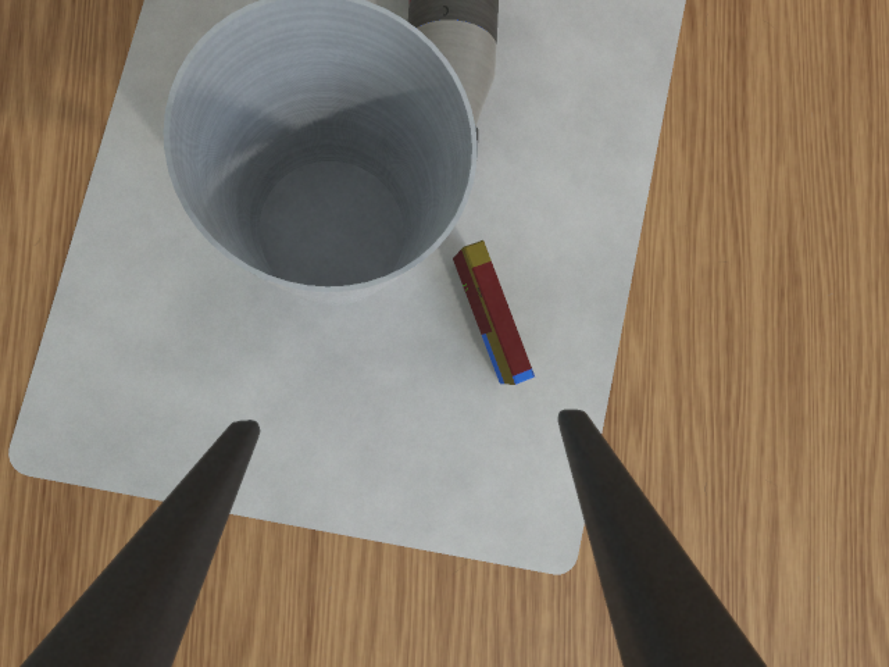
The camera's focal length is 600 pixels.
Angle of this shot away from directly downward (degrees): 11 degrees
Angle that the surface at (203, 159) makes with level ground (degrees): 85 degrees
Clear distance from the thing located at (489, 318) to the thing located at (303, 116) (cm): 2.2 centimetres
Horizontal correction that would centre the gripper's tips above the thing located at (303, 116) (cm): 8.3 centimetres
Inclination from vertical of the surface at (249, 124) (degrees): 5 degrees
